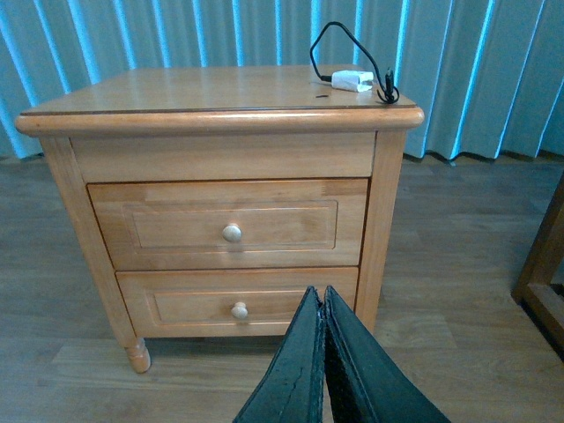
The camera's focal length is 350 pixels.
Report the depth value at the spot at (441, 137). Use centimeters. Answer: 159.4 centimeters
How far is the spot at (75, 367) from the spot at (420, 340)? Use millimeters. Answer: 692 millimeters
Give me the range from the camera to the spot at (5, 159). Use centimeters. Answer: 165.6 centimeters
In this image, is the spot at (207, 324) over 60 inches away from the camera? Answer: no
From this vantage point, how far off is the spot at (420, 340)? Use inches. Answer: 28.3 inches
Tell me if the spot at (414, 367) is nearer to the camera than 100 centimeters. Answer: yes
